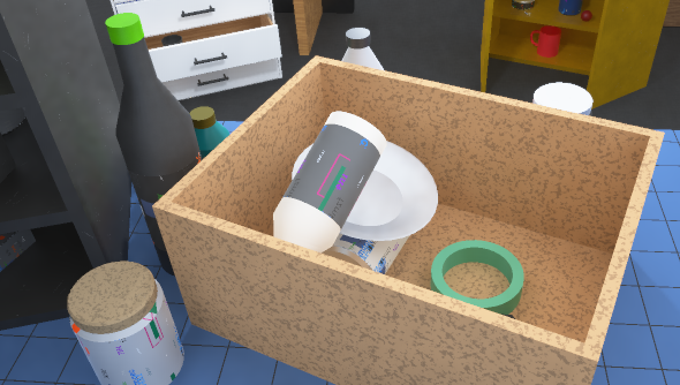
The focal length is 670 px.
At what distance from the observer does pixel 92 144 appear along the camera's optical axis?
2.447 feet

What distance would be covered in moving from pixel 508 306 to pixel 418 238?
149mm

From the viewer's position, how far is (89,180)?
703mm

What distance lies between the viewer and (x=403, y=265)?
0.770 meters

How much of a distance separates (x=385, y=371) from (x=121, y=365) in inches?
9.50

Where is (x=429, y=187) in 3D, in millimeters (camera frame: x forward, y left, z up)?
(745, -100, 6)

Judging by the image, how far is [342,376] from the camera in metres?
0.642

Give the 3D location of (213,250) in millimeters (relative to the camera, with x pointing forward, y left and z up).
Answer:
(616, 114, -53)

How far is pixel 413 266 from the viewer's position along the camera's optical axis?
0.768 m

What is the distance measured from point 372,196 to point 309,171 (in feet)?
0.423

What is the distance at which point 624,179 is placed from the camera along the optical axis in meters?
0.696

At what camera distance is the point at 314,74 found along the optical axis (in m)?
0.799

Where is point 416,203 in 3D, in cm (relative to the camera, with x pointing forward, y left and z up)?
(73.6, -8.5, -1.2)

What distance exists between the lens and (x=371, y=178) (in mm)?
763

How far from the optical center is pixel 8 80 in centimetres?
59.2
